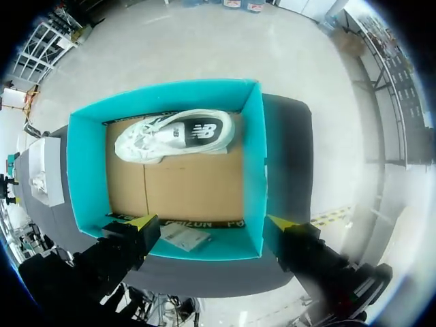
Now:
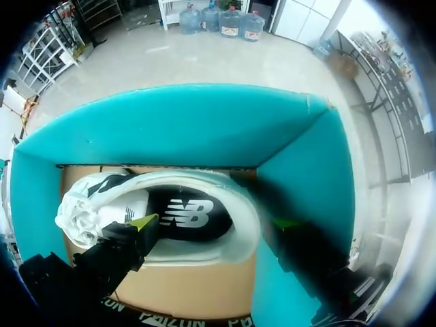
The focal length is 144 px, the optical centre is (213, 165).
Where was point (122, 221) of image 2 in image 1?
[172, 134]
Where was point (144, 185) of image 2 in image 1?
[186, 114]
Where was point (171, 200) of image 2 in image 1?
[195, 125]
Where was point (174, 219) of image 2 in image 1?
[196, 134]
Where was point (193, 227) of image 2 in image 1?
[206, 137]
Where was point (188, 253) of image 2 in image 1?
[205, 144]
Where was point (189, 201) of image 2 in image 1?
[204, 125]
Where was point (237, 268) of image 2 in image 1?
[231, 173]
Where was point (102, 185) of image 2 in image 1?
[158, 120]
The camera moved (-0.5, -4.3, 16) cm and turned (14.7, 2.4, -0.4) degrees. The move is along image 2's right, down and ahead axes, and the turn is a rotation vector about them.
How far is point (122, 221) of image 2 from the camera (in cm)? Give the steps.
Same point in image 1: (172, 134)
Lens distortion: too large to triangulate
Depth ≈ 10.7 cm
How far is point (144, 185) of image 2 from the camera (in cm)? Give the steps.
Same point in image 1: (186, 114)
Lens distortion: too large to triangulate
Depth ≈ 10.3 cm
